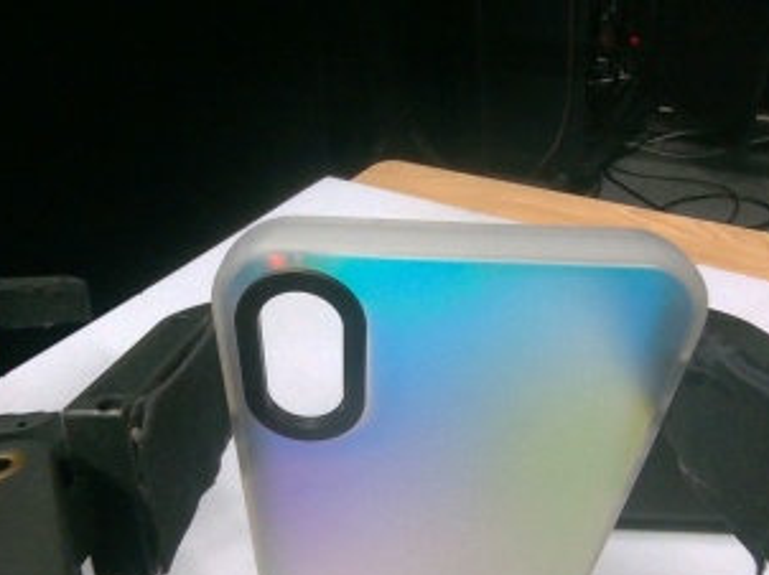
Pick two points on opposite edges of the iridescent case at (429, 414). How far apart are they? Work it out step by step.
Actual size: about 6.2 cm
Edges: (232, 414), (660, 414)
Size in the image = 660 - 232 = 428 px
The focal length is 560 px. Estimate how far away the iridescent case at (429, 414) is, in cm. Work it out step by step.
Distance = focal length * actual size / size in the image = 560 * 6.2 / 428 = 8.1 cm
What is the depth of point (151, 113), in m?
1.03
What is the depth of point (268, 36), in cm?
123.9
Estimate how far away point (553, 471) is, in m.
0.09
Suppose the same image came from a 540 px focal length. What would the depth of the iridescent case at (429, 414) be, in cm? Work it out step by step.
Distance = focal length * actual size / size in the image = 540 * 6.2 / 428 = 7.8 cm
